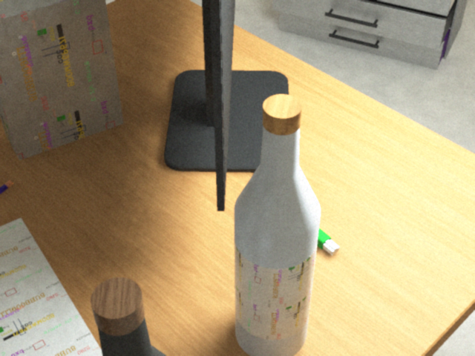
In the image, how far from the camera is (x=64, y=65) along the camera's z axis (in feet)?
2.944

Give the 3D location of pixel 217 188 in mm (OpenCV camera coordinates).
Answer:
(-20, 11, 730)

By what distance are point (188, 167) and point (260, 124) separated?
5.05 inches

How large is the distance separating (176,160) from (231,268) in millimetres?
188

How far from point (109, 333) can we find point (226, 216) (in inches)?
18.32

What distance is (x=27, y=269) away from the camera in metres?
0.817

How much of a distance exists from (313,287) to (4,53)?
454mm

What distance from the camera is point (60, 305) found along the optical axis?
2.560ft

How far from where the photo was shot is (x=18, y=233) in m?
0.857

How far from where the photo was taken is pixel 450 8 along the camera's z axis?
1969mm

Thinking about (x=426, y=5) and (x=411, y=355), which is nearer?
(x=411, y=355)

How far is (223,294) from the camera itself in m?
0.791

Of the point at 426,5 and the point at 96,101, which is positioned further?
the point at 426,5

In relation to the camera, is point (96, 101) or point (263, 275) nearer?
point (263, 275)

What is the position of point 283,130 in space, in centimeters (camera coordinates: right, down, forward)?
(3.6, -3.7, 54.6)

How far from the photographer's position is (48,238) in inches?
33.53

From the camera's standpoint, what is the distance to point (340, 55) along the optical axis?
7.175 ft
